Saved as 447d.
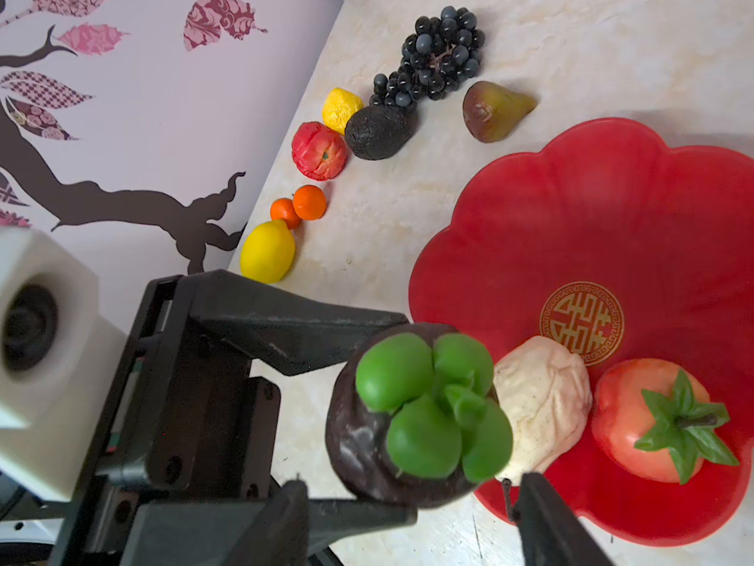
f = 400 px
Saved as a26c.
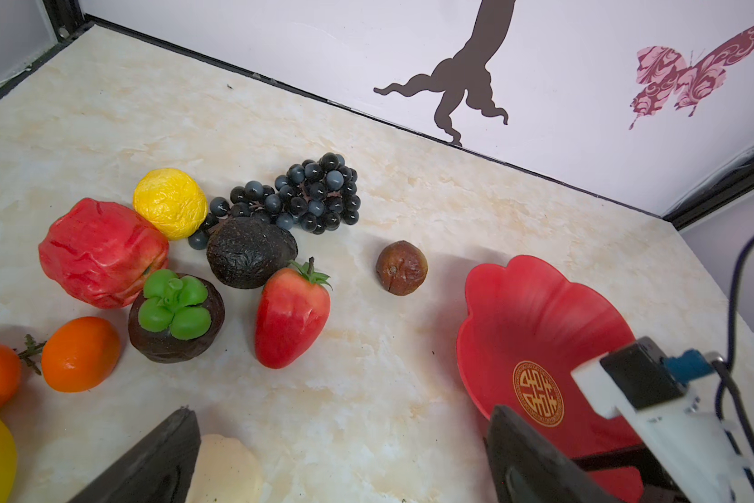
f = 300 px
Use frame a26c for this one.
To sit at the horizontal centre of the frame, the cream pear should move right.
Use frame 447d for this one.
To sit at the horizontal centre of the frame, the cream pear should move left.
